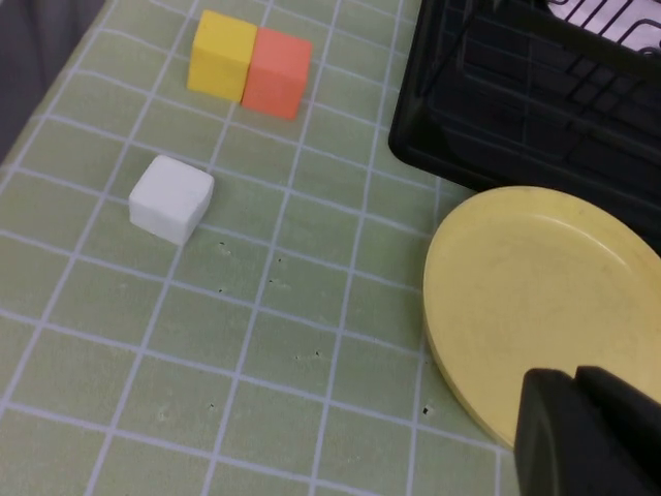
The estimated width of the white cube at x=171, y=198 is 4 centimeters.
The camera's distance to the white cube at x=171, y=198 comes out to 34 centimeters.
The orange block at x=277, y=71 sits 39 centimeters from the camera.
